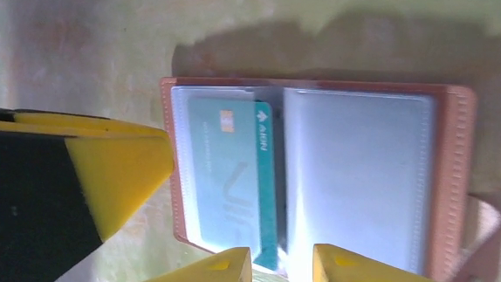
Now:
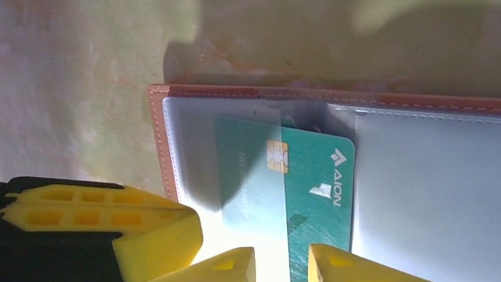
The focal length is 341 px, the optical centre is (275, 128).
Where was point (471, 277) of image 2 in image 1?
[366, 199]
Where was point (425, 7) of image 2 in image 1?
[328, 26]
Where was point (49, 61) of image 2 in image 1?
[78, 79]
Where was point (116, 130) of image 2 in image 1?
hidden
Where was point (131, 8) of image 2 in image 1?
[143, 35]
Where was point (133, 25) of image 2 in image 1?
[145, 48]
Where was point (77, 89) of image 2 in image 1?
[100, 99]
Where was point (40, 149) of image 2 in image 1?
hidden
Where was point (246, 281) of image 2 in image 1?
on the gripper
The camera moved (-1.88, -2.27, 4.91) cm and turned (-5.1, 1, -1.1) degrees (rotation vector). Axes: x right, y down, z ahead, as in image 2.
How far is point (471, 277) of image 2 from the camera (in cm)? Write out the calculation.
Same point in image 1: (366, 199)
Lens distortion: small
Corrected for the turn = (366, 199) rotated by (5.1, -1, 1.1) degrees = (357, 169)
Disparity in x = 357 − 471 = -114 px
Pixels from centre = 357 − 275 = 82 px
Depth = (focal length × move right − pixels from centre × move ahead) ÷ disparity = (341 × (-1.88) − 82 × 4.91) ÷ (-114) = (-641.08 − 402.62) ÷ (-114) = -1043.7 ÷ (-114) = 9.2 cm
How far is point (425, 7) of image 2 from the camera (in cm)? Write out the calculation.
Same point in image 1: (328, 26)
Lens distortion: small
Corrected for the turn = (328, 26) rotated by (5.1, -1, 1.1) degrees = (326, -7)
Disparity in x = 326 − 425 = -99 px
Pixels from centre = 326 − 275 = 51 px
Depth = (focal length × move right − pixels from centre × move ahead) ÷ disparity = (341 × (-1.88) − 51 × 4.91) ÷ (-99) = (-641.08 − 250.41) ÷ (-99) = -891.49 ÷ (-99) = 9.0 cm
